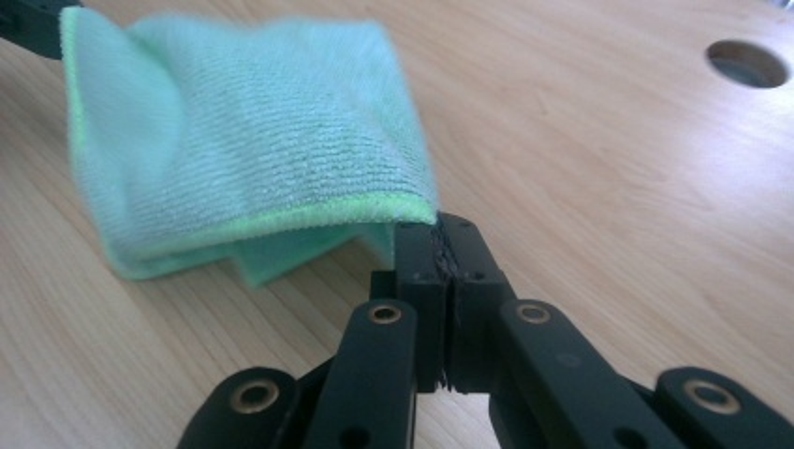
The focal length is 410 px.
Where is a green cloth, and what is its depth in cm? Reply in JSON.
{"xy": [246, 139], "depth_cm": 12.5}
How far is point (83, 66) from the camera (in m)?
0.155
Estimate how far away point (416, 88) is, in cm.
25.2
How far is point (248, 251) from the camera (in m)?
0.185
